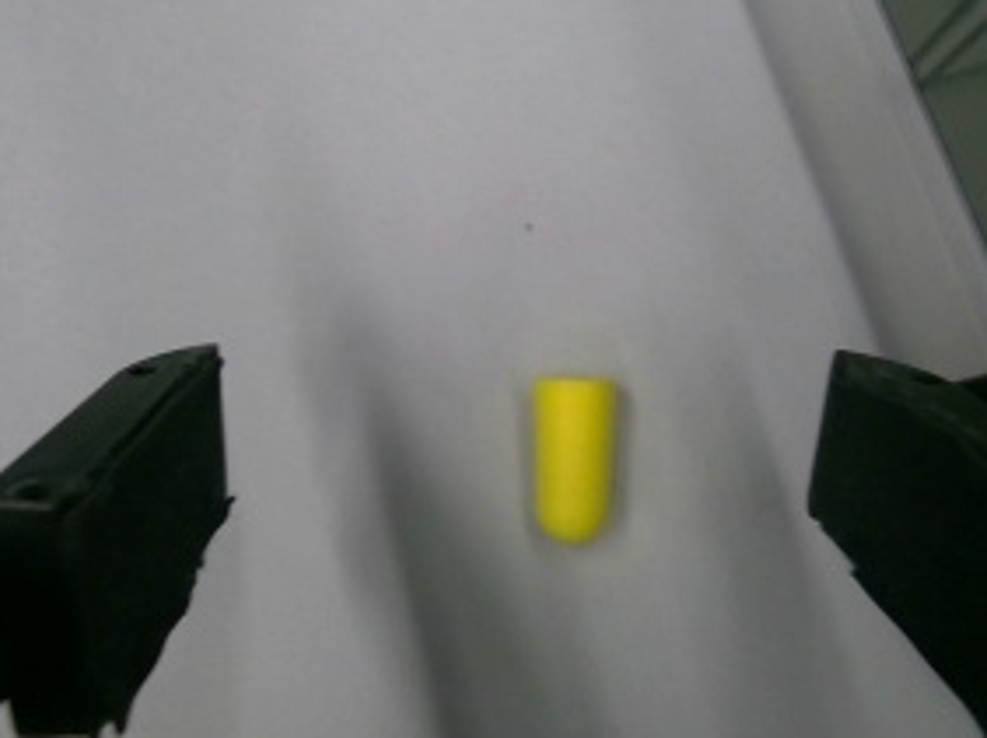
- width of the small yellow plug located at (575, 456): 1 centimetre
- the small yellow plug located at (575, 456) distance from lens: 11 centimetres
